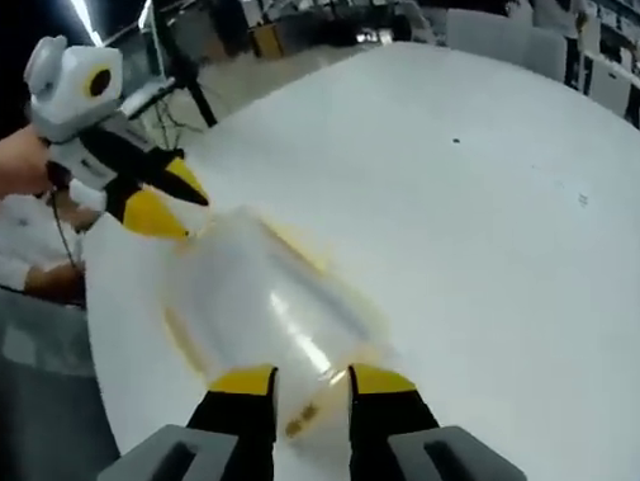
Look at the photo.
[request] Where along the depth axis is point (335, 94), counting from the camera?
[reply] The depth is 52.8 centimeters.
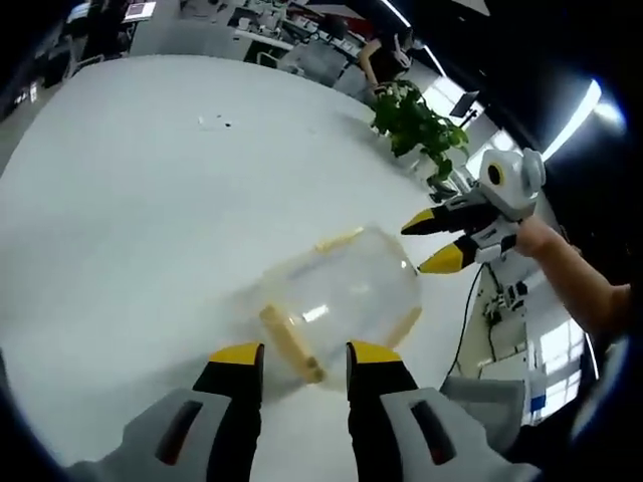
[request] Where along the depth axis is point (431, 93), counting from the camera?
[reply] The depth is 344.7 centimeters.
